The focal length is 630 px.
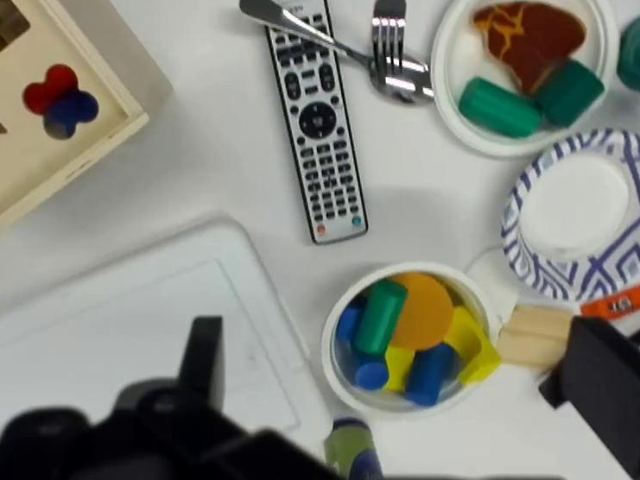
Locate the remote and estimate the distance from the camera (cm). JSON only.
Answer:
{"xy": [318, 150], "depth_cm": 52.8}

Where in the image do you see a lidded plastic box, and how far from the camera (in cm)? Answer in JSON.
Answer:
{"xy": [79, 344], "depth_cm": 44.6}

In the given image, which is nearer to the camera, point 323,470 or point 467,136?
point 323,470

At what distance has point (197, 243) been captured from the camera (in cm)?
42.8

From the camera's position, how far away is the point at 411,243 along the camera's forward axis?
585 mm

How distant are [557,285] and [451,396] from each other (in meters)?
0.14

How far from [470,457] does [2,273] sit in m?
0.49

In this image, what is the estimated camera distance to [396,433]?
63.9 centimetres

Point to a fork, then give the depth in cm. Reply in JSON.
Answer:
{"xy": [389, 21], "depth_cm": 51.5}

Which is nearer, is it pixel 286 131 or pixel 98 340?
pixel 98 340

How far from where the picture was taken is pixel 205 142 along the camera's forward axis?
533mm

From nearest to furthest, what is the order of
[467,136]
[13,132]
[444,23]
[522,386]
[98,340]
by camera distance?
[13,132] → [98,340] → [444,23] → [467,136] → [522,386]

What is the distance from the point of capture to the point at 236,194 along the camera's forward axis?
55.1 centimetres

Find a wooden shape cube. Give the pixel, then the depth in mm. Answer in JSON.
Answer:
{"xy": [1, 85], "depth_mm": 375}

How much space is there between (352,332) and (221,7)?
0.29m

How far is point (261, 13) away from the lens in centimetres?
47.7

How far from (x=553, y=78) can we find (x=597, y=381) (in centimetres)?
43.7

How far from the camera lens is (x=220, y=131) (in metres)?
0.53

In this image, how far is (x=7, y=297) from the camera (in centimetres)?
55.7

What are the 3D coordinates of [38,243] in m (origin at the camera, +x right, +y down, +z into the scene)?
(-0.249, 0.003, 0.544)

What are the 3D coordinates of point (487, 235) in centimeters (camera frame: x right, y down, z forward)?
(15.1, -0.4, 59.1)
